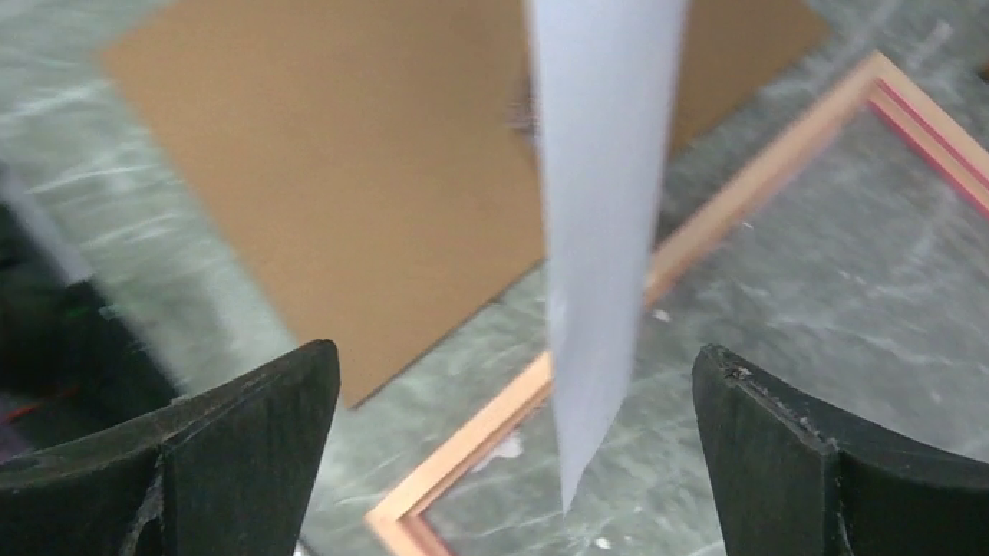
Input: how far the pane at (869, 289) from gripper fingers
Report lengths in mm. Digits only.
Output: 330
